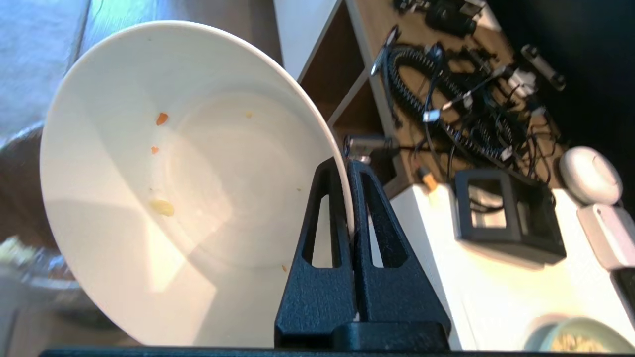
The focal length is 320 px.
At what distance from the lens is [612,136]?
542 millimetres

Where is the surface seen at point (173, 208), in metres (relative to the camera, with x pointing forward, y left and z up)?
(0.179, 0.081, -0.015)

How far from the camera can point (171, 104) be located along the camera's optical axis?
0.513ft

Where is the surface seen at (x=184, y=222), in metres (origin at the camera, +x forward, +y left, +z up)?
(0.182, 0.076, -0.024)

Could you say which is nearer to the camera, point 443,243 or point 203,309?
point 203,309

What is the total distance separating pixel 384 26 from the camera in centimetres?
52.9

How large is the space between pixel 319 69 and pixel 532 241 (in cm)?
50.9

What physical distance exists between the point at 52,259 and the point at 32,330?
1.051ft

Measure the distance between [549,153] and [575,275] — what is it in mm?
210

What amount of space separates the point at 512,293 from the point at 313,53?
0.541 m

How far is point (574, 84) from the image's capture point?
1.953 ft

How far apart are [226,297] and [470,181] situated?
0.320 metres

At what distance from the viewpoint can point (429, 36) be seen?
565 mm

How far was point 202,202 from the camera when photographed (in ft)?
0.599

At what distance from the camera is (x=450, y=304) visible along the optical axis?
1.034 ft

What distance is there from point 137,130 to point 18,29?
33.21 inches

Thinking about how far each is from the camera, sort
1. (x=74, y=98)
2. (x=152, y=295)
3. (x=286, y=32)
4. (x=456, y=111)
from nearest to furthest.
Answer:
(x=74, y=98) < (x=152, y=295) < (x=456, y=111) < (x=286, y=32)

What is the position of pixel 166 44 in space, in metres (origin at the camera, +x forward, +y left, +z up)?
(0.118, 0.056, 0.050)

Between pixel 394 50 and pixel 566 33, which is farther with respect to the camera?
pixel 566 33

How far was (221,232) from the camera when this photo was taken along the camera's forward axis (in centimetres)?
18.5

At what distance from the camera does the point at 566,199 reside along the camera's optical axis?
0.481 meters

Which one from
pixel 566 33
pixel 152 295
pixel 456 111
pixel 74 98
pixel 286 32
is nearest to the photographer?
pixel 74 98
